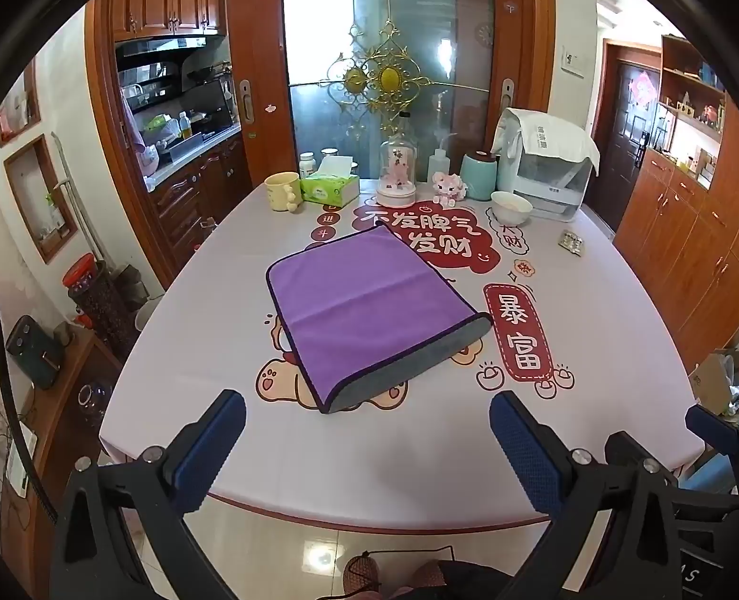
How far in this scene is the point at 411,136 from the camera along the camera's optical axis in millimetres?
735

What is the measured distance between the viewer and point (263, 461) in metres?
0.302

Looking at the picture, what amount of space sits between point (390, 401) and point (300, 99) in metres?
0.874

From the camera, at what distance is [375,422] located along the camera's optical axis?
1.124 feet

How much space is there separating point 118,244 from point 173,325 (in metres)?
1.201

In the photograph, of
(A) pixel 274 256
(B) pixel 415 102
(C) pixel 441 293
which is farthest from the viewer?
(B) pixel 415 102

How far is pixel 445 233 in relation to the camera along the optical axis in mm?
645

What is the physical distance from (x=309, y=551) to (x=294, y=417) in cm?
78.3

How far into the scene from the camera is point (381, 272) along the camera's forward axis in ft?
1.761

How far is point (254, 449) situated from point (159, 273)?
1.361m

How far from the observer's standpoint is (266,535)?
2.359 feet

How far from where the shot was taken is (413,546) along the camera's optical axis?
2.344 feet

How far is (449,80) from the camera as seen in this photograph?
0.655 meters

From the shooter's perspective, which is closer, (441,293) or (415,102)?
(441,293)

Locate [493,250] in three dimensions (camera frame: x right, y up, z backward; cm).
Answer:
(27.5, 11.3, -60.5)

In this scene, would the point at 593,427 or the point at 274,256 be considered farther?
the point at 274,256

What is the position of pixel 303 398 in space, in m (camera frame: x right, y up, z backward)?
(-0.088, -0.130, -0.366)
